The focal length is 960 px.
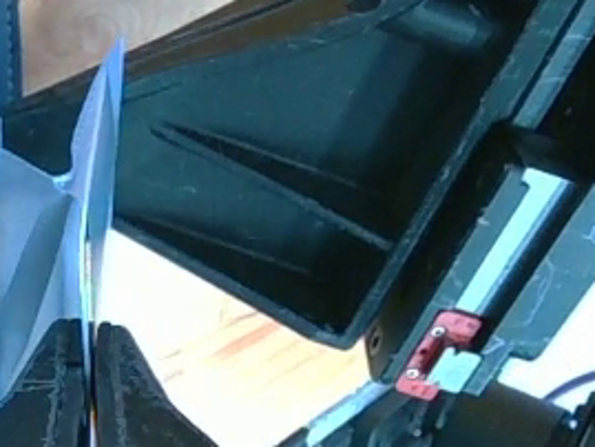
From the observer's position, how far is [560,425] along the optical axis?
50.0cm

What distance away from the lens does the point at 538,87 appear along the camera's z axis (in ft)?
0.525

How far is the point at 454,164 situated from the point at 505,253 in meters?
0.017

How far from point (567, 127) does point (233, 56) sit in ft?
0.183

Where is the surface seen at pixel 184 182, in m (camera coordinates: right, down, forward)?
(-0.022, -0.008, 0.181)

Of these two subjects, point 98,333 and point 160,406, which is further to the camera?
point 98,333

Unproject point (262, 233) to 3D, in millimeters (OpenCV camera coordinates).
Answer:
(-7, 2, 187)

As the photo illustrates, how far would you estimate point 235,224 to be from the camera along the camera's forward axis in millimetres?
186

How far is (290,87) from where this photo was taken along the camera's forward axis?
171 mm

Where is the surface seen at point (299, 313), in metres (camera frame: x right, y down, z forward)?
(0.000, 0.017, 0.185)

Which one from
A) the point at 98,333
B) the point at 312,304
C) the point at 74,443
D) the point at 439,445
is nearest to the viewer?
the point at 74,443

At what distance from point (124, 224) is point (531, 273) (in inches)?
2.88

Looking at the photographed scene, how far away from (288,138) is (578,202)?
0.049m

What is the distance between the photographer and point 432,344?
17.7 cm

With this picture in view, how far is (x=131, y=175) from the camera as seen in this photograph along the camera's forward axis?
180 mm

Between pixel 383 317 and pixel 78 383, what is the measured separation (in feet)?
0.272

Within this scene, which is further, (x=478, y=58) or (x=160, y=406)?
(x=478, y=58)

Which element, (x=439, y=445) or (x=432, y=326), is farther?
(x=439, y=445)

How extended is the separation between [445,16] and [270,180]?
0.041m

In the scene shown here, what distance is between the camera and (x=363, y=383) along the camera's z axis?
17.89 inches

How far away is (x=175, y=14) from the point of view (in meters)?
0.238

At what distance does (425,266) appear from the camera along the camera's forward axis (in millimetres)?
174

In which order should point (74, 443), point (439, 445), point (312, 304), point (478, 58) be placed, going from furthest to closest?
point (439, 445) > point (312, 304) > point (478, 58) > point (74, 443)
